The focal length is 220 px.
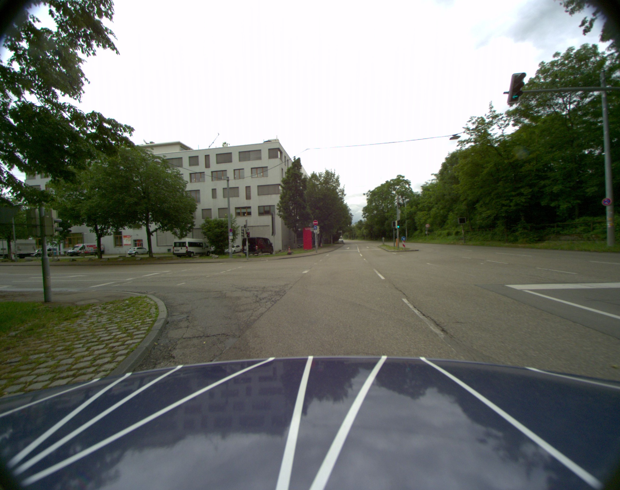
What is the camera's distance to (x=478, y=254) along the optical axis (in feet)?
49.7

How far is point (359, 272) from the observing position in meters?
10.6

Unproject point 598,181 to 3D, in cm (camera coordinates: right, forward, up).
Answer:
(2066, 1568, 471)

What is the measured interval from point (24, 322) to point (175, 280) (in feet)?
23.7

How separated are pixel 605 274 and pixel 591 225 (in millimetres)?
11809

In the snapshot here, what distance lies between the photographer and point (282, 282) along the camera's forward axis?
31.5ft

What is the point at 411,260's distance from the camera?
13.8m

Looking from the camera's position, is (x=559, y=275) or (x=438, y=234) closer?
(x=559, y=275)

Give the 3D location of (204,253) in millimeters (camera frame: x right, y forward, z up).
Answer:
(-14861, 30214, -801)

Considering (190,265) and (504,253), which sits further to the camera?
(190,265)

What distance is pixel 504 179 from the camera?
71.4ft

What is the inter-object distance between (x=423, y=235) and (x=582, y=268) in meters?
38.9

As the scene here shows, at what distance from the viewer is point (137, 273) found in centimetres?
1637

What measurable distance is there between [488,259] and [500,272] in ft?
17.0

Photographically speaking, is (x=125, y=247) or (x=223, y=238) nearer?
(x=223, y=238)

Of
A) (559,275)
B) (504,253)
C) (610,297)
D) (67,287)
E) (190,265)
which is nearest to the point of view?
(610,297)

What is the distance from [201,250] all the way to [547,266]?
105ft

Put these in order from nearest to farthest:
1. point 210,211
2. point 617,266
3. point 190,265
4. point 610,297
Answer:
point 610,297
point 617,266
point 190,265
point 210,211

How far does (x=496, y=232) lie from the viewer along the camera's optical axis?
80.2 feet

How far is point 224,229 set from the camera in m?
28.5

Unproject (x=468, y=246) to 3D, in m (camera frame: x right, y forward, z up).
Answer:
(17.47, 24.11, 0.13)

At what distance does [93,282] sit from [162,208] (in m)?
15.4

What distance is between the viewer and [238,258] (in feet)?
79.4
